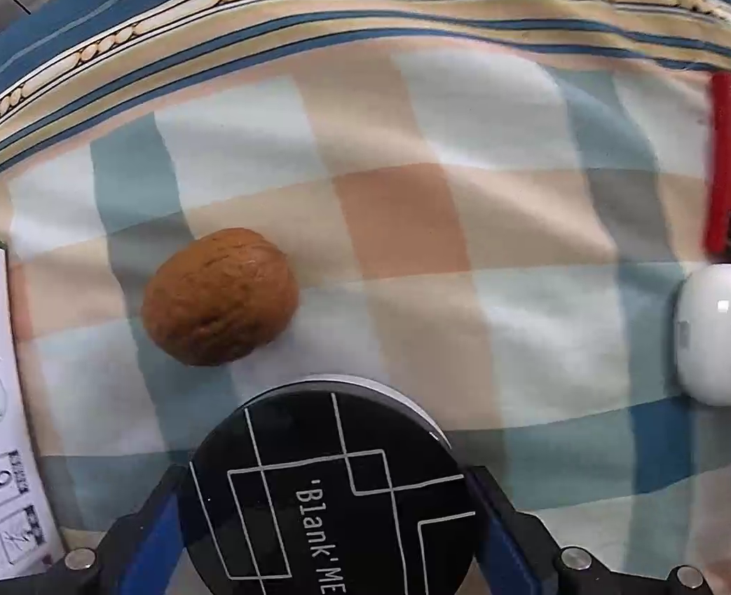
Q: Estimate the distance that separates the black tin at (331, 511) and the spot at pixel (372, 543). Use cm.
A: 1.2 centimetres.
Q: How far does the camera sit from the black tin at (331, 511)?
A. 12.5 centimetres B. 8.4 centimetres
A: B
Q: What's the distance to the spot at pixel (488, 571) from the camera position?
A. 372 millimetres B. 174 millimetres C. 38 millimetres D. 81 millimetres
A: D
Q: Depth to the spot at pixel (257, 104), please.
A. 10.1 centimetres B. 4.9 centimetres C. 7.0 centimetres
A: A
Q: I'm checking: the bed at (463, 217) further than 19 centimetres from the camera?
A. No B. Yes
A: A
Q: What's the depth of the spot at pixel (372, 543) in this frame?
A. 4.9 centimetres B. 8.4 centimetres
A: B
